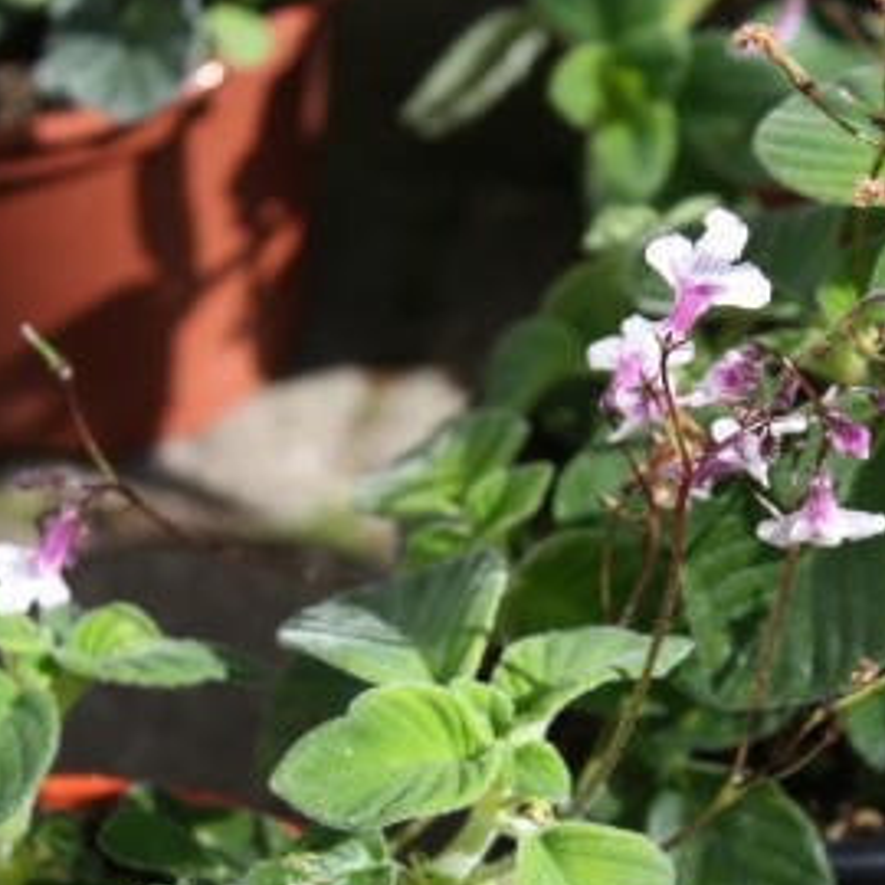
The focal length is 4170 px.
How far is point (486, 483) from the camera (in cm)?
87.2
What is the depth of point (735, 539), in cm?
82.3
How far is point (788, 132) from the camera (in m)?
0.81
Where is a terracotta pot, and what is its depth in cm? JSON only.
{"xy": [113, 788], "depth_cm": 87.7}
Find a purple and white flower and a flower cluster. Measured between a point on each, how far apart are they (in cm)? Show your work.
Purple and white flower: pixel (706, 270), depth ≈ 74.4 cm
Flower cluster: pixel (755, 401), depth ≈ 76.3 cm
Offset across the image ≈ 2.5 cm
Depth offset = 76.3 - 74.4 = 1.9 cm
Distance = √(offset across the image² + depth offset²) = √(2.5² + 1.9²) = 3.1 cm
